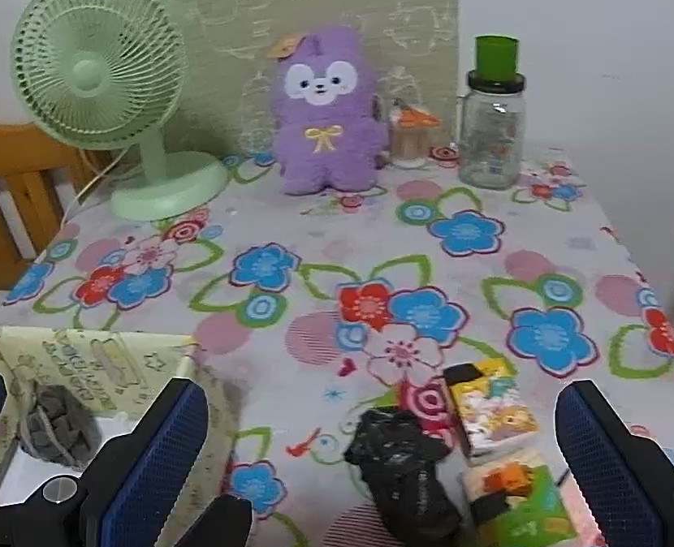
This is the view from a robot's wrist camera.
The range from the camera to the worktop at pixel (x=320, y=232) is 0.552 m.
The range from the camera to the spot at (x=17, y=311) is 0.486 m.
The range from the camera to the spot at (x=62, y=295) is 0.503 m.
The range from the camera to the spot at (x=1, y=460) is 0.306 m.
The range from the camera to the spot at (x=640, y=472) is 0.072 m.
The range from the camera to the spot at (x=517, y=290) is 0.446 m.
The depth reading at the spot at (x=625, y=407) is 0.327 m.
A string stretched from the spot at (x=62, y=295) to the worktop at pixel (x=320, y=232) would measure 0.303 m.
